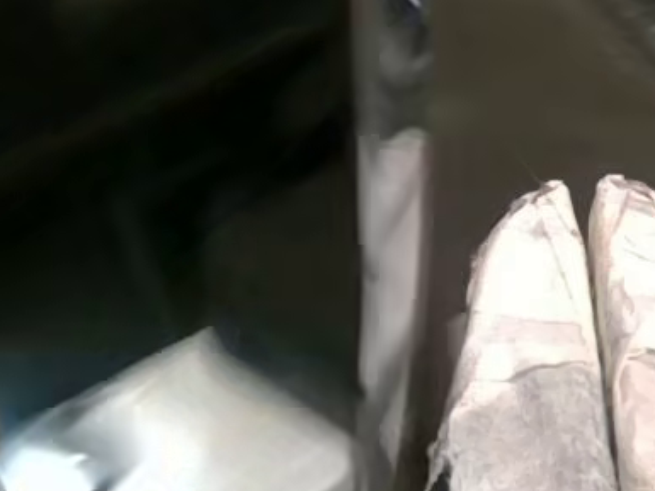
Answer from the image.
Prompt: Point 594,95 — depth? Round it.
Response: about 15 in

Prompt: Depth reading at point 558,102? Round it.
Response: about 16 in

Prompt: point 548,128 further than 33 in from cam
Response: nope

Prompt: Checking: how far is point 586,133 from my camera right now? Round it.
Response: about 16 in

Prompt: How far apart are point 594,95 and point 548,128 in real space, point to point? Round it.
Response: about 1 in

